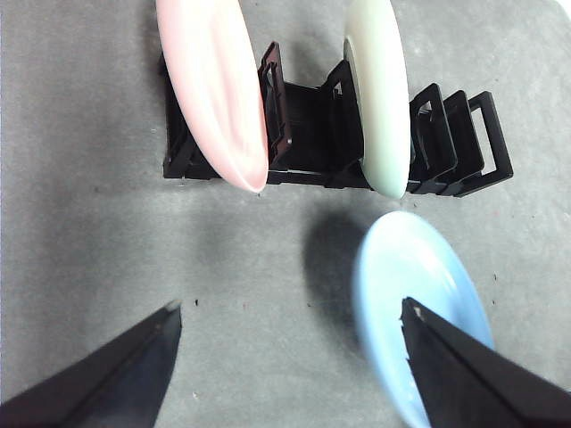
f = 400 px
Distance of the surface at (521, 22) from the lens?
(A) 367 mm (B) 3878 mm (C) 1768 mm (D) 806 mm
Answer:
(D) 806 mm
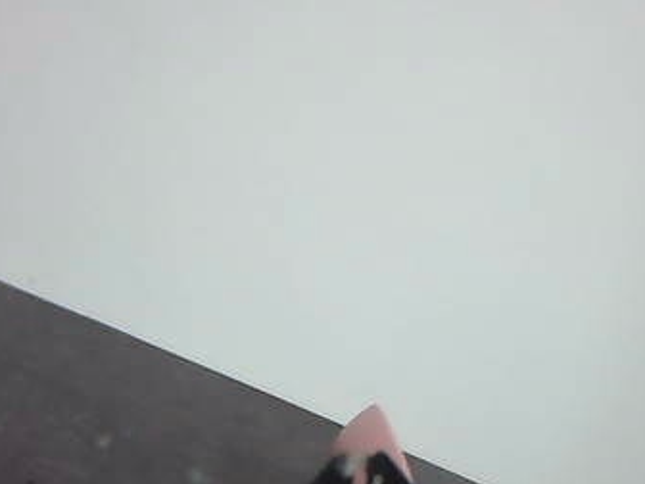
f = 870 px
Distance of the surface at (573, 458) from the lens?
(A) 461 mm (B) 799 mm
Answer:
(B) 799 mm
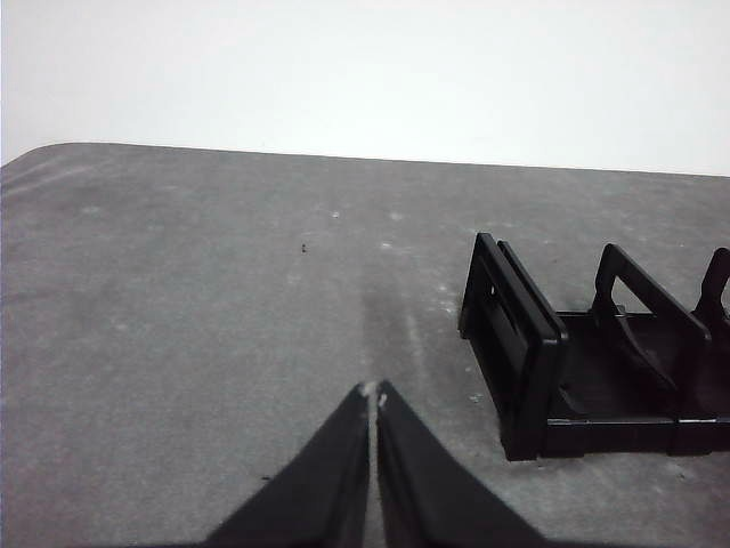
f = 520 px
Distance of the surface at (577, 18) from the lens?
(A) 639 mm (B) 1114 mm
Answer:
(A) 639 mm
